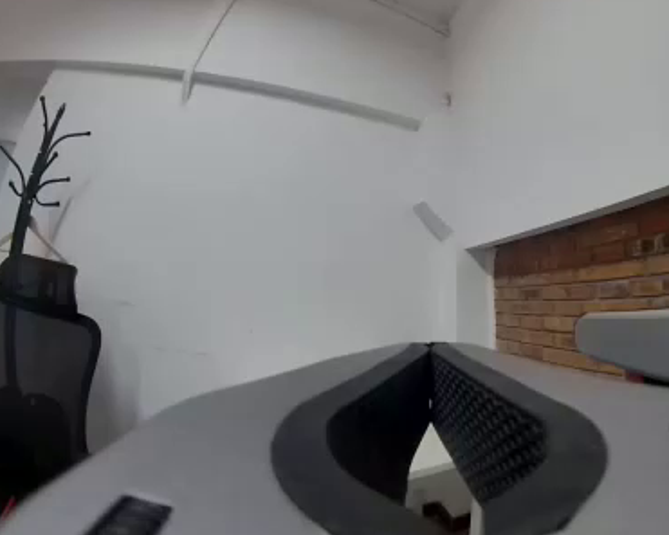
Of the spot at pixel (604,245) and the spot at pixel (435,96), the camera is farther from the spot at pixel (435,96).
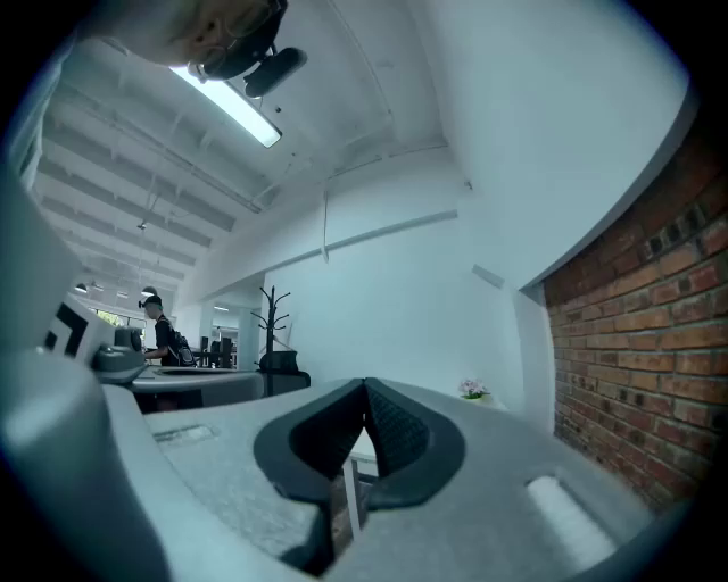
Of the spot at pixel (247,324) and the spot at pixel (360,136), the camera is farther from the spot at pixel (247,324).
